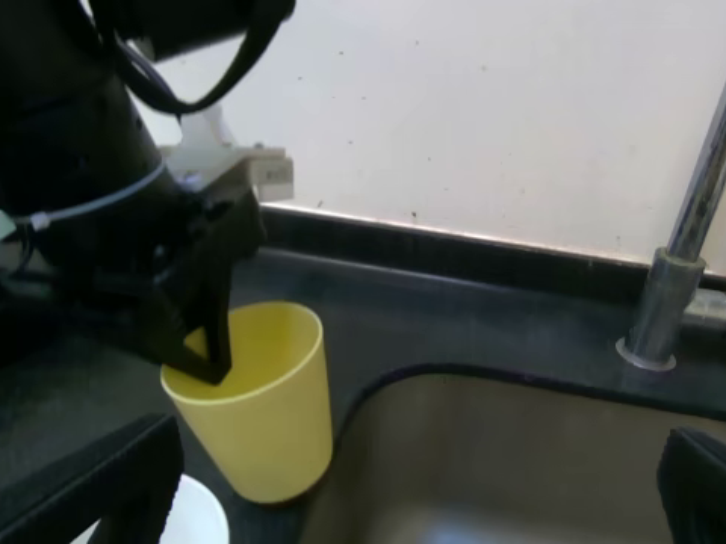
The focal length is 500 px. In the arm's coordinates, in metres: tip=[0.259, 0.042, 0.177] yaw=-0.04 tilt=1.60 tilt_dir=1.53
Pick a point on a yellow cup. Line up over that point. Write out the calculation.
Yellow cup: pixel (253, 401)
Where the gripper would land: below the picture
Gap right in the picture: about -0.067 m
Gap up in the picture: about 0.083 m
Picture right, in the arm's axes = (cos(yaw), sin(yaw)) = (cos(-0.04), sin(-0.04)) = (0.999, -0.040)
Picture up, in the arm's axes = (-sin(yaw), cos(yaw)) = (0.040, 0.999)
Move = gap right * picture right + gap up * picture up = -0.067 * (0.999, -0.040) + 0.083 * (0.040, 0.999) = (-0.064, 0.086) m
Target = tip + move = (0.259, 0.042) + (-0.064, 0.086) = (0.195, 0.128) m
Distance to move = sqrt((-0.064)^2 + 0.086^2) = 0.107 m
Lined up before the move (within 0.02 m)? 0.107 >= 0.02, so no
